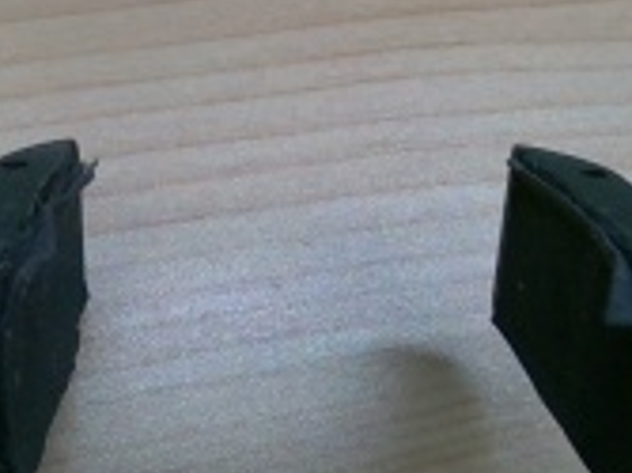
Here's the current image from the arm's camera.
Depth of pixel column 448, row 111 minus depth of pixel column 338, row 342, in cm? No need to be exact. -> Pixel column 448, row 111 is farther by 3 cm.
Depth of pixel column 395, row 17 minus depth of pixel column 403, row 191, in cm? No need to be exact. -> Pixel column 395, row 17 is farther by 2 cm.
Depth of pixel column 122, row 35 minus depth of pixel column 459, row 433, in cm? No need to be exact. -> Pixel column 122, row 35 is farther by 2 cm.
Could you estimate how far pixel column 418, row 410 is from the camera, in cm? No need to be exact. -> Looks like 11 cm.
